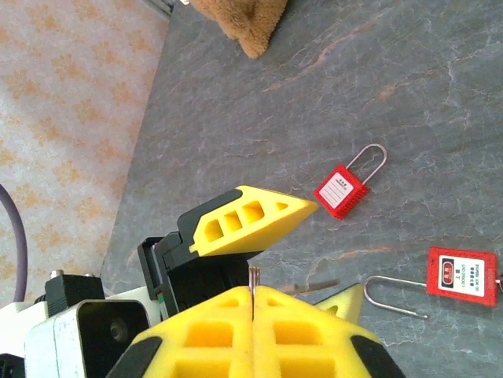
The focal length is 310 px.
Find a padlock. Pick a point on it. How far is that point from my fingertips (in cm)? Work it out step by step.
Where the fingertips would meet: at (255, 302), depth: about 9.3 cm
Padlock: at (341, 190), depth: about 32.0 cm
Forward = object depth - fingertip depth = 32.0 - 9.3 = 22.7 cm
Right of the fingertips: about 9.0 cm
Down from the fingertips: about -3.0 cm
Straight-line distance = sqrt(forward^2 + right^2 + down^2) = sqrt(22.7^2 + 9.0^2 + (-3.0)^2) = 24.6 cm
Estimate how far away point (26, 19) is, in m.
0.59
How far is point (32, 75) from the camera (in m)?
0.60
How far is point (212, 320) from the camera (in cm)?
7.1
